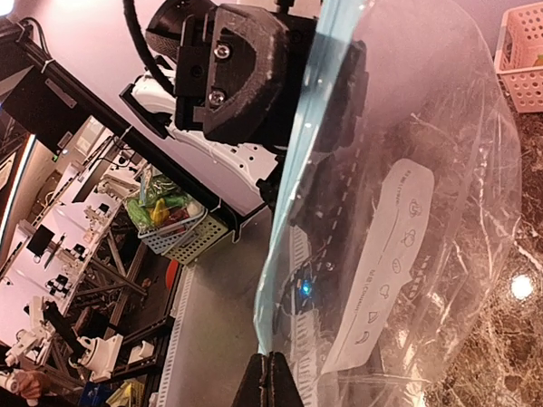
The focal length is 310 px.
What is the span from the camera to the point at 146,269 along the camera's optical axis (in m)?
3.646

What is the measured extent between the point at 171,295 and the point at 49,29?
754 mm

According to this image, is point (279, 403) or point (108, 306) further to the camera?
point (108, 306)

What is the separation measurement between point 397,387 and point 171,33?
0.381m

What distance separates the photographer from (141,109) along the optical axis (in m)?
0.451

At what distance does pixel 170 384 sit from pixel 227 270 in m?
0.286

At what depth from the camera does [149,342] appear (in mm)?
719

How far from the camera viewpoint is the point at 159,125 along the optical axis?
0.482m

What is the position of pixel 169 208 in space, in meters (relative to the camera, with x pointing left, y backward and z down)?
(0.266, -0.780, 0.011)

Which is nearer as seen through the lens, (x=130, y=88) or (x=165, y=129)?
(x=130, y=88)

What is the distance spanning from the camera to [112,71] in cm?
56.1

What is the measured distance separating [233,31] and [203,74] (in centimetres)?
4.0

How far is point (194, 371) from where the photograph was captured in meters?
0.528

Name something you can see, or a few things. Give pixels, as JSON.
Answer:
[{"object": "bag", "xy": [421, 171]}]

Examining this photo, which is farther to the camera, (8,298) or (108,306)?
(108,306)

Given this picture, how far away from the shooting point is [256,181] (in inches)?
17.37

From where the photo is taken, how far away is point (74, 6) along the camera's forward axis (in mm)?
465

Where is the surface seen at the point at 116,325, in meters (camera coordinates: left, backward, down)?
(1.630, -2.819, 1.284)
